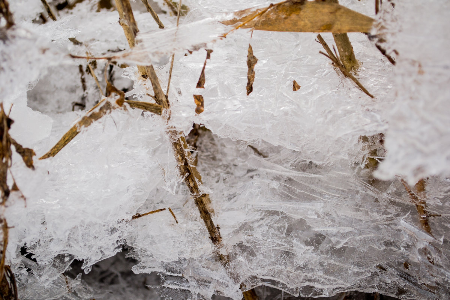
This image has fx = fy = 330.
How far into the scene is the small dark twig at x=146, y=213, counting from the camera? Round it. Answer in a sentence.
Answer: Seen from the camera, the small dark twig at x=146, y=213 lies at a depth of 31 cm.
The curled dry leaf at x=250, y=69 vs pixel x=331, y=248: is the first one farther from the camera? (Y/N)
Answer: N
Roughly how much farther back than the broken stem fragment at x=82, y=123 is pixel x=253, y=234? Round it. Answer in a sentence.
Answer: The range offset of pixel x=253, y=234 beyond the broken stem fragment at x=82, y=123 is 7 cm.
